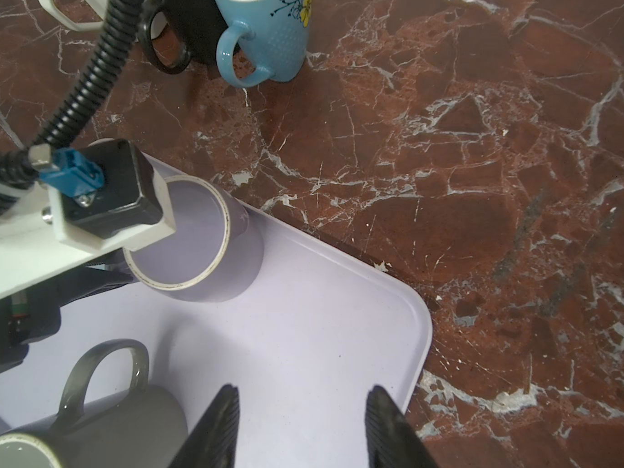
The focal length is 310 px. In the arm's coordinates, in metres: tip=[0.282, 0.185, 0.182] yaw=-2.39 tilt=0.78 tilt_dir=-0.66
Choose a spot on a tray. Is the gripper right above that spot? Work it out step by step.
Tray: at (325, 330)
Going straight down, the gripper lands at: (326, 353)
Error right in the picture ~ 0.000 m
Error up in the picture ~ 0.018 m
Picture right, in the arm's axes = (cos(yaw), sin(yaw)) = (cos(-2.39), sin(-2.39)) = (-0.731, -0.683)
Picture up, in the arm's axes = (-sin(yaw), cos(yaw)) = (0.683, -0.731)
Move = error right * picture right + error up * picture up = 0.000 * (-0.731, -0.683) + 0.018 * (0.683, -0.731) = (0.012, -0.013) m
Goal = tip + move = (0.282, 0.185) + (0.012, -0.013) = (0.294, 0.172) m
Distance to move = sqrt(0.012**2 + (-0.013)**2) = 0.018 m
Lined up (within 0.02 m)? 0.018 < 0.02, so yes
